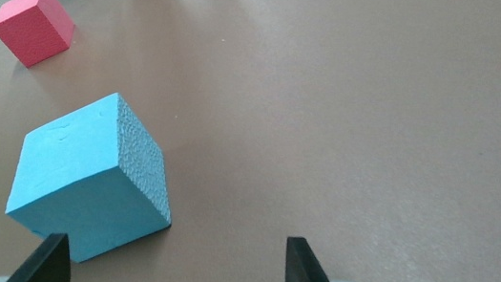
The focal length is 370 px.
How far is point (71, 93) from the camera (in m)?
0.351
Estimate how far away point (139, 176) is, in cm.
19.0
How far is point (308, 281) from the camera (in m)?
0.116
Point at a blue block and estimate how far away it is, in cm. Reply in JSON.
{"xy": [90, 179], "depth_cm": 17.2}
